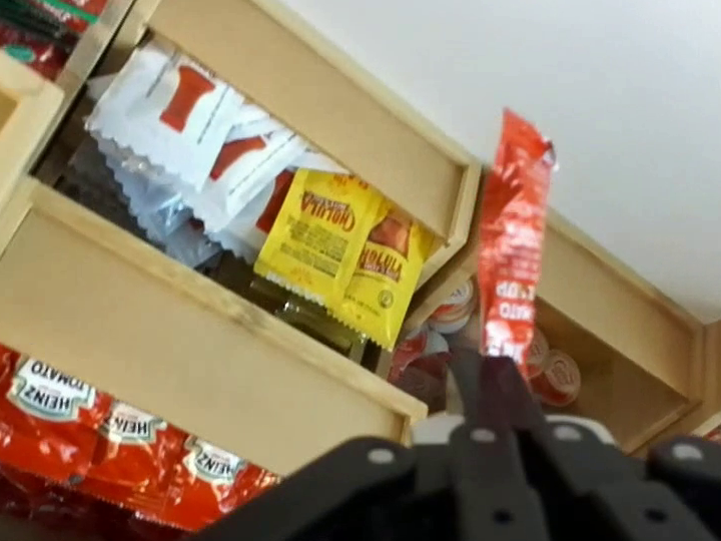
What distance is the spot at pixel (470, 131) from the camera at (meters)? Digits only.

0.327

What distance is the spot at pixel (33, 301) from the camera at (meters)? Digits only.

0.203

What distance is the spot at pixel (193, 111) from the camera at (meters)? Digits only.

0.259

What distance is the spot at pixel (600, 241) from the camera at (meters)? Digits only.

0.369

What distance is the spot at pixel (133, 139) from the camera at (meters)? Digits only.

0.245

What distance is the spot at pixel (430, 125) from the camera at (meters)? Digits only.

0.326

